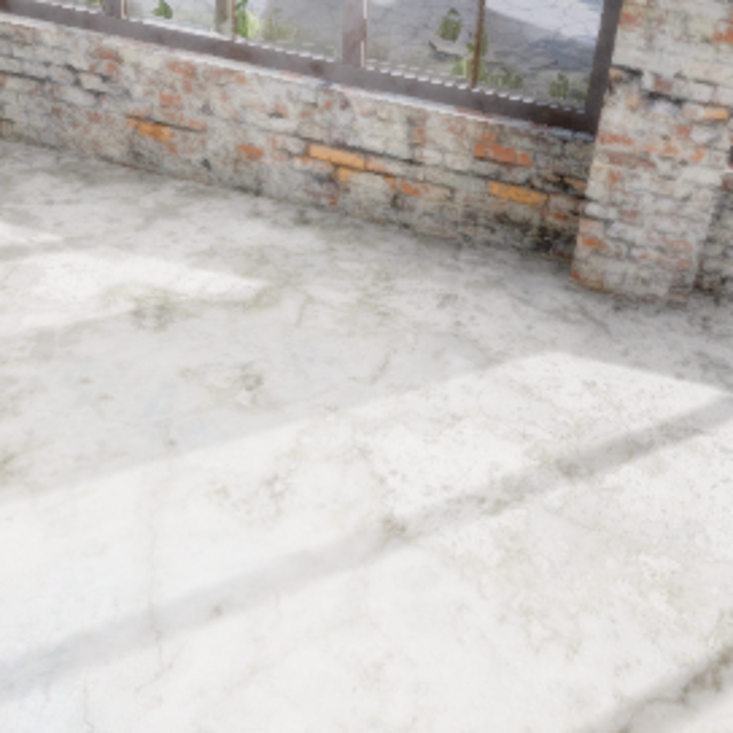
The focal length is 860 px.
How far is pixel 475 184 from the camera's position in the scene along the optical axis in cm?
430

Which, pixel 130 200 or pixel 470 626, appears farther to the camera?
pixel 130 200

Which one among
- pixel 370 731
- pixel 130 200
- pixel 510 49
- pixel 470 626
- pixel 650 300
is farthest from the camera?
pixel 510 49

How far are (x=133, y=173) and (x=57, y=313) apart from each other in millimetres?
1319

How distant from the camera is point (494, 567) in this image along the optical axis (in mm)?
2911

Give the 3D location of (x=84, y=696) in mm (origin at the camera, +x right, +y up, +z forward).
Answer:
(-702, -840, 2609)

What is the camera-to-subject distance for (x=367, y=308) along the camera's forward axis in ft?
13.2

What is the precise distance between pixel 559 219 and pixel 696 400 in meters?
1.21

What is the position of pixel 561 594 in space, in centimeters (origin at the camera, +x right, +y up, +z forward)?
(64, -72, 283)

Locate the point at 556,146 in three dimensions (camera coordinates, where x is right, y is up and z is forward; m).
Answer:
(0.93, 1.08, 4.02)

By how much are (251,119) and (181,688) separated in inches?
114

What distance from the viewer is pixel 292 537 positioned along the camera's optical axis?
9.88ft

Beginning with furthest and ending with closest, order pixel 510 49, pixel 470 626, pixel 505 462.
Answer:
pixel 510 49
pixel 505 462
pixel 470 626

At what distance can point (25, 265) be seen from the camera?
421 centimetres

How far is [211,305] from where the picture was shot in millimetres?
4007

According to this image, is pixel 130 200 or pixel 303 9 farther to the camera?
pixel 303 9

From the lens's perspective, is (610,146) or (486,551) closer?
(486,551)

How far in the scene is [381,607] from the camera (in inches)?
110

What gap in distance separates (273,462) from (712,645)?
1606mm

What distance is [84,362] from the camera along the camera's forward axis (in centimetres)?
369

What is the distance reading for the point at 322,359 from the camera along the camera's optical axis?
12.2 feet

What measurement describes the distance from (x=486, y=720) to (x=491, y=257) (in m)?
2.46

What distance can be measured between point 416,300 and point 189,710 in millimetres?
2059
